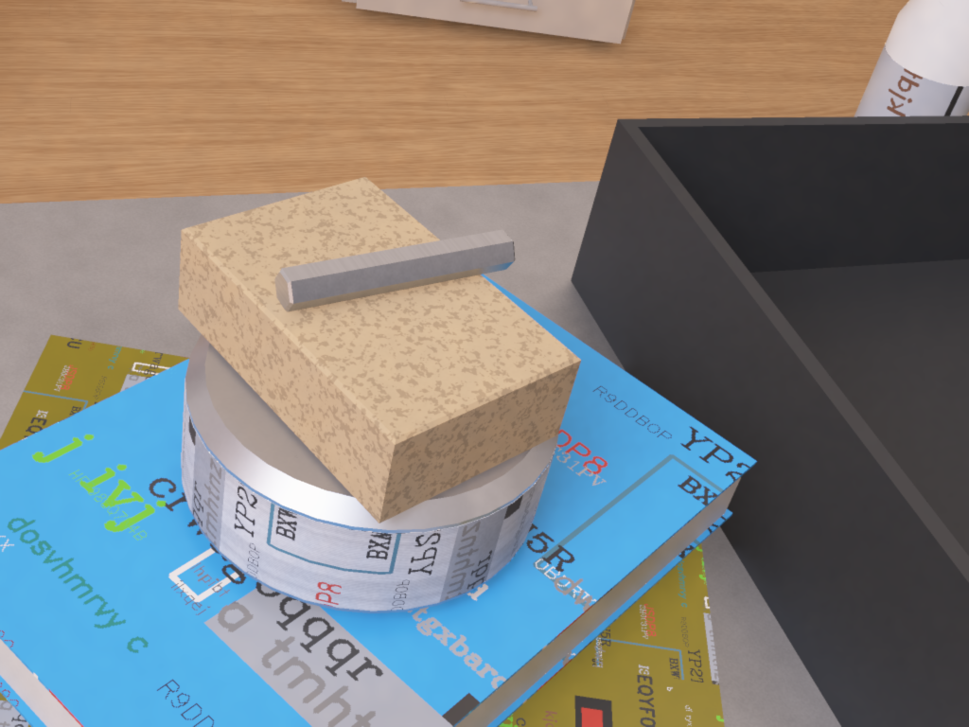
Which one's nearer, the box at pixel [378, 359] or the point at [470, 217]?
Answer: The box at pixel [378, 359].
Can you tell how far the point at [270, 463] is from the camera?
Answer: 26 centimetres.
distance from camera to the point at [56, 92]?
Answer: 208 centimetres.
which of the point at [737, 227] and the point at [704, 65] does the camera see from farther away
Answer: The point at [704, 65].
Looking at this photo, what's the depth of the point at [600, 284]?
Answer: 48 centimetres.
